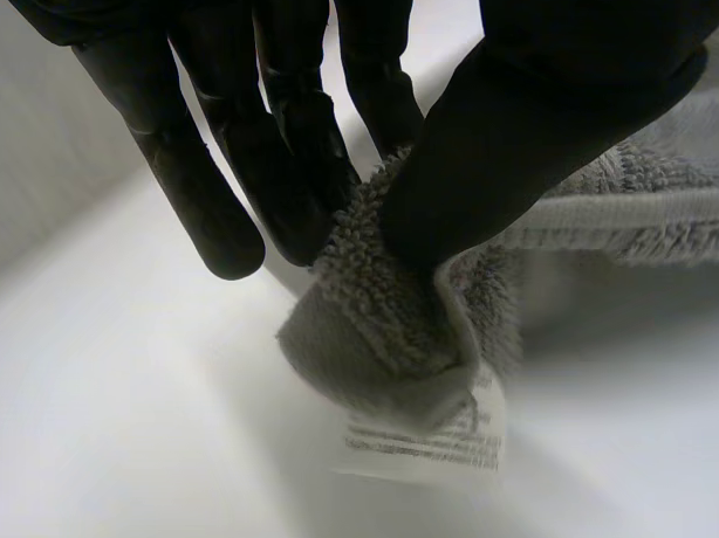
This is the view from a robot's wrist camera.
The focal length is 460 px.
I want the one farther from the camera, the point at (x=110, y=171) or the point at (x=669, y=494). Answer: The point at (x=110, y=171)
I want the one farther from the camera, the point at (x=74, y=388) or the point at (x=705, y=518). Answer: The point at (x=74, y=388)
I want the one farther from the camera, the point at (x=659, y=487) or the point at (x=5, y=194). Answer: The point at (x=5, y=194)
Give me the depth of the point at (x=611, y=461). I need it in centimetres. A rough figure will do. Answer: 15 centimetres
